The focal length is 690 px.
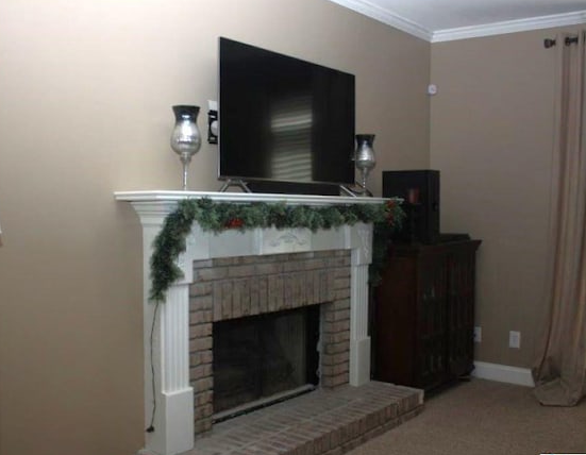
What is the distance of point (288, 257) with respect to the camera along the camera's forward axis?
359 cm

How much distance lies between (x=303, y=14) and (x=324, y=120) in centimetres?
63

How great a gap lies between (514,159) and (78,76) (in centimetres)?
314

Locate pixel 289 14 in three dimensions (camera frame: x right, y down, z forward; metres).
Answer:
(-0.02, -1.18, 3.77)

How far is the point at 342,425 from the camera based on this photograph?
133 inches

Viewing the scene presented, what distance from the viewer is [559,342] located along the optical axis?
4428 mm

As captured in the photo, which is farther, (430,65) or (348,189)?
(430,65)

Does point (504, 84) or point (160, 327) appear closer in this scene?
point (160, 327)

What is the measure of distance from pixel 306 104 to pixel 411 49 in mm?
1534

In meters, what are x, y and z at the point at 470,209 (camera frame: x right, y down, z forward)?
(1.27, -0.13, 4.94)

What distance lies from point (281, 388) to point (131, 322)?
112cm

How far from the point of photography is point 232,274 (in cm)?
328

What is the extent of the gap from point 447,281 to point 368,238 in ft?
2.33

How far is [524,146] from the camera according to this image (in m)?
4.71

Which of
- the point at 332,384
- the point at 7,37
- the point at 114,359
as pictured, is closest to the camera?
the point at 7,37

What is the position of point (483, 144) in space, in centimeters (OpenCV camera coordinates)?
(135, -59, 488)

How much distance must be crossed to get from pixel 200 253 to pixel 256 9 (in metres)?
1.37

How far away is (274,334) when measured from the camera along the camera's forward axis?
147 inches

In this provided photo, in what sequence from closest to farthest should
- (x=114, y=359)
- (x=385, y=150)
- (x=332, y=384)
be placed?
1. (x=114, y=359)
2. (x=332, y=384)
3. (x=385, y=150)

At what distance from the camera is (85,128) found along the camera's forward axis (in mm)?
2760

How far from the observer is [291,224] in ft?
11.2

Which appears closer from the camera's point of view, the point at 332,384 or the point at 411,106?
the point at 332,384

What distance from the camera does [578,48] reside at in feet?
14.3
